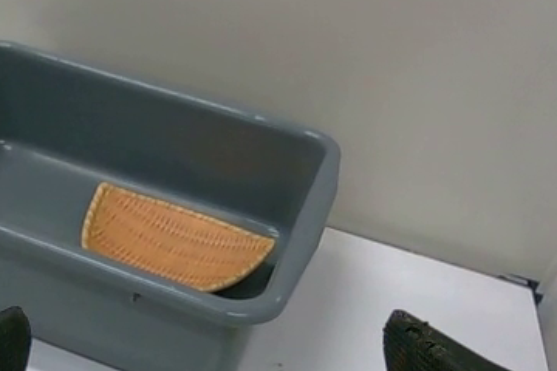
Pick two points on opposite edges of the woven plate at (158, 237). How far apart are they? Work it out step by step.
Real span ≈ 20.6 cm
Edge pixels: (87, 212), (252, 270)
Span in pixels = √((252 - 87)² + (270 - 212)²) = 175 px
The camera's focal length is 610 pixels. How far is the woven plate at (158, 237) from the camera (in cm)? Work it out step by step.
Distance = focal length · real span / span in pixels = 610 · 20.6 / 175 = 71.8 cm
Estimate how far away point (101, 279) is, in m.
0.481
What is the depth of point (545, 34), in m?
0.650
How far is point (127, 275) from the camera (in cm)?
47.3
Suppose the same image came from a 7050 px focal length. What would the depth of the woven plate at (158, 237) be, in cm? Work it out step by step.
Distance = focal length · real span / span in pixels = 7050 · 20.6 / 175 = 829.9 cm
